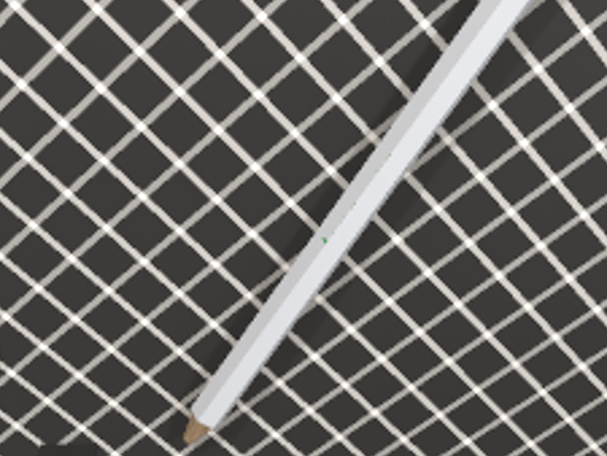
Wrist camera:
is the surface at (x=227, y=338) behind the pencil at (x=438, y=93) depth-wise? yes
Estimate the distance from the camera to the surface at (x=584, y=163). approximately 19.4cm
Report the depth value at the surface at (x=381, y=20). approximately 18.0cm
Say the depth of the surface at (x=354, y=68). approximately 18.3cm
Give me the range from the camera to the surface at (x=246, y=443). approximately 22.2cm
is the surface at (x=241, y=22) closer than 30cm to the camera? yes
